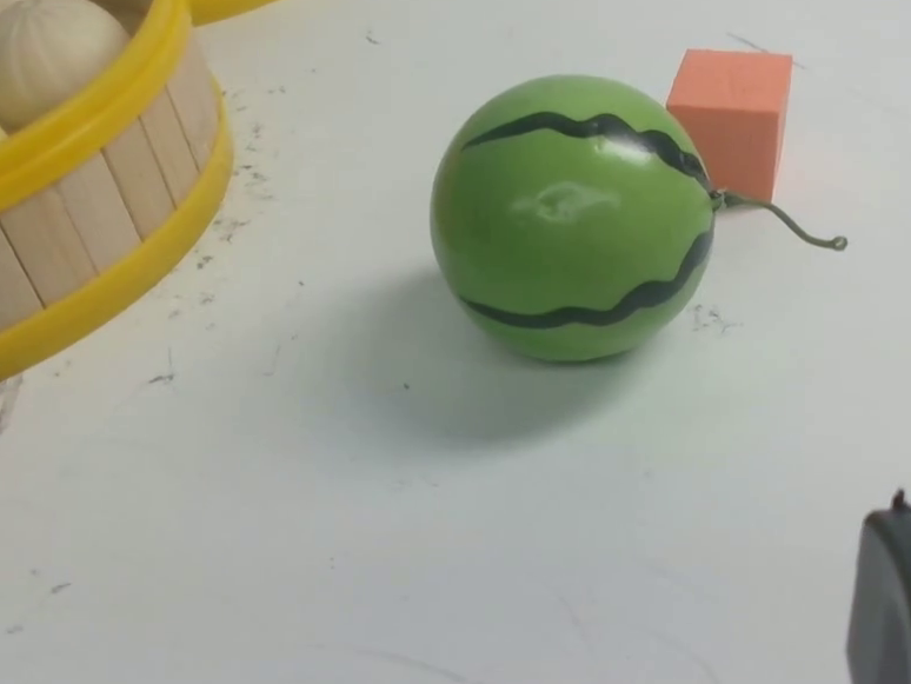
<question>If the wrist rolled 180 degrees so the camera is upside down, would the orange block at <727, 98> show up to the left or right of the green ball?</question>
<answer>left</answer>
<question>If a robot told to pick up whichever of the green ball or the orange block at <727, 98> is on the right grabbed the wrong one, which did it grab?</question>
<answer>the green ball</answer>
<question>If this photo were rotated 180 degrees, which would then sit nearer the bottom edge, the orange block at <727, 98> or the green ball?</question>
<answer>the orange block</answer>
